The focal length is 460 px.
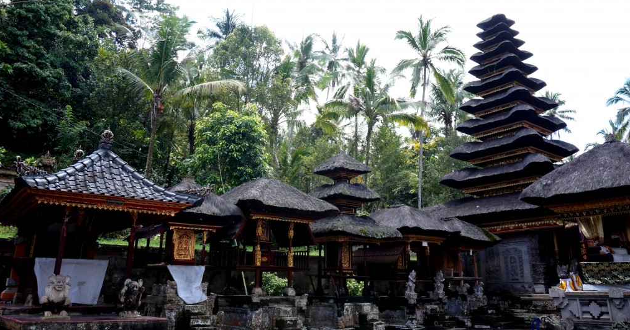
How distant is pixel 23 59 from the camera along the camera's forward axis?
21703 millimetres

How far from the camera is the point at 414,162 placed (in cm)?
3643

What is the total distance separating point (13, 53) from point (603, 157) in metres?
24.5

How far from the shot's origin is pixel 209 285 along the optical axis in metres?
16.9

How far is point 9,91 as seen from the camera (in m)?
20.8

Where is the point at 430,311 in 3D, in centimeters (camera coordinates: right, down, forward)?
(423, 537, 1683)

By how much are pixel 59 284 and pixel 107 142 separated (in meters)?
3.29

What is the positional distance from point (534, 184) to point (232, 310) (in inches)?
421

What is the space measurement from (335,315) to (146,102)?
1641cm

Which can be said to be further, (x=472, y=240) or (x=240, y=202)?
(x=472, y=240)

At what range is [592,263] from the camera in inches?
527

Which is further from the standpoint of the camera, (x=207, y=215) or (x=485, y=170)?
(x=485, y=170)

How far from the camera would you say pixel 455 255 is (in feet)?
66.3

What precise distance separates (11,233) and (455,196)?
23.9 meters

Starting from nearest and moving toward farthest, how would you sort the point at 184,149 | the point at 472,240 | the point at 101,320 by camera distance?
the point at 101,320 → the point at 472,240 → the point at 184,149

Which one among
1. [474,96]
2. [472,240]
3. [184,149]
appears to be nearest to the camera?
[472,240]

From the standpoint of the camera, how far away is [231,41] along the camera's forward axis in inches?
1182

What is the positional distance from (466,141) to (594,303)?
1944 cm

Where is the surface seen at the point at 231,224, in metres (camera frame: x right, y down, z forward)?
(-2.74, 1.97, 15.05)

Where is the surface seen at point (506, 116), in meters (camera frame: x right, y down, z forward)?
(10.33, -2.60, 24.80)

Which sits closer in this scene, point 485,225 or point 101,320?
point 101,320

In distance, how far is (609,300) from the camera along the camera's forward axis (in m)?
12.5

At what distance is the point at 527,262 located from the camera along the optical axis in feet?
68.2
